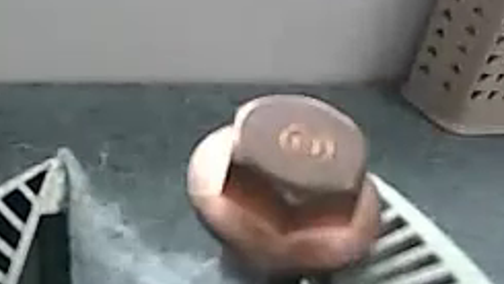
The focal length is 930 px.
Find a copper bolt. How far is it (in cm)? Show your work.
Position in the image: (286, 169)
Endpoints: (210, 228), (365, 150)
Size in the image = √((365 - 210)² + (228 - 150)²) = 174 px
True size ≈ 2.1 cm
Distance = focal length · true size / size in the image = 930 · 2.1 / 174 = 11.2 cm
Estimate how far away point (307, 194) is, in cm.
10.5
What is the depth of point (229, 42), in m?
0.661
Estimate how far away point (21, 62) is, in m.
0.596
